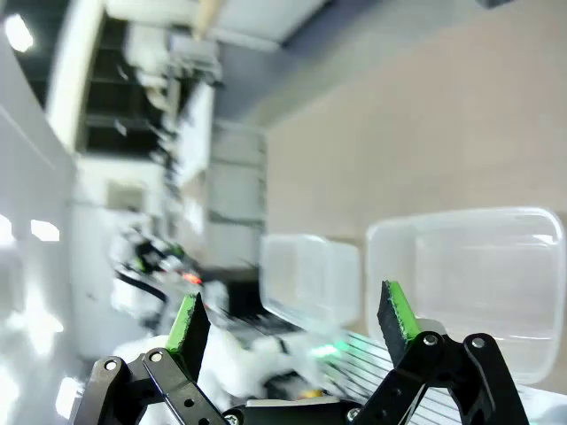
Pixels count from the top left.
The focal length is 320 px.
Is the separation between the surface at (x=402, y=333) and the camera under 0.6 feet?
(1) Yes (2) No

1

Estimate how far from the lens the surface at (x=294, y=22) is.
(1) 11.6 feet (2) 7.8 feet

2

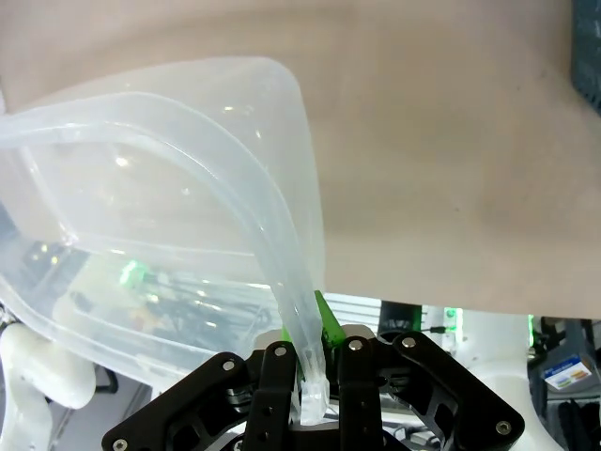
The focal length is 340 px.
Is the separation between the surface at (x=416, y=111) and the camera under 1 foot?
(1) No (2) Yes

2

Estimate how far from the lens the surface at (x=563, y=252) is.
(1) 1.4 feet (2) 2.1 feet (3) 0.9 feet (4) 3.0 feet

3

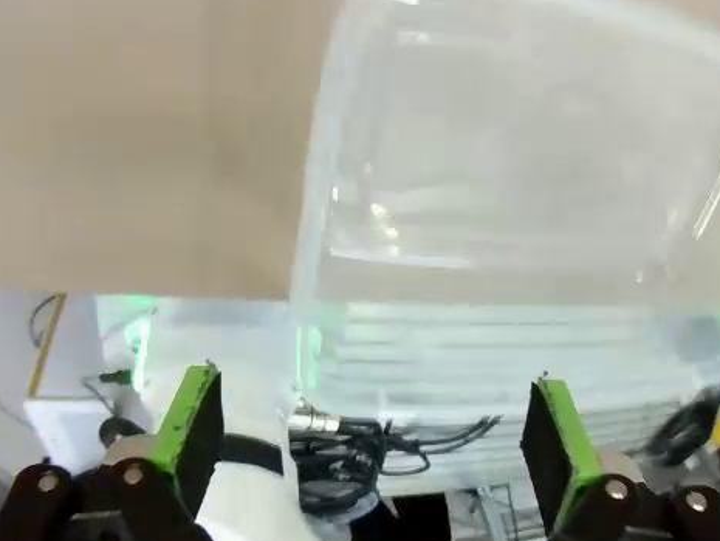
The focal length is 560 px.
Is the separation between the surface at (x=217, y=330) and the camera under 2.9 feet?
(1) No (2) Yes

2

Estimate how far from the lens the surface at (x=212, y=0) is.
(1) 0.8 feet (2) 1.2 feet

1

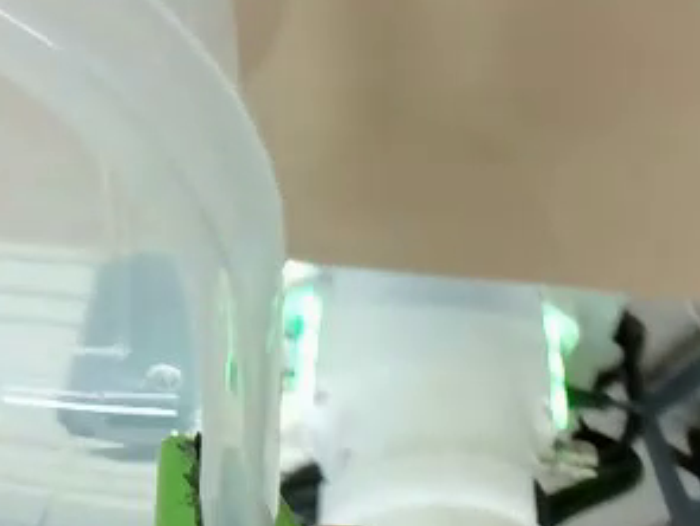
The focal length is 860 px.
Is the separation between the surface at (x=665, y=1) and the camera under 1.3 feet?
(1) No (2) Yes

2

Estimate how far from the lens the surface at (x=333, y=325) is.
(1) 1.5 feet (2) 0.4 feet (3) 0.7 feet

1

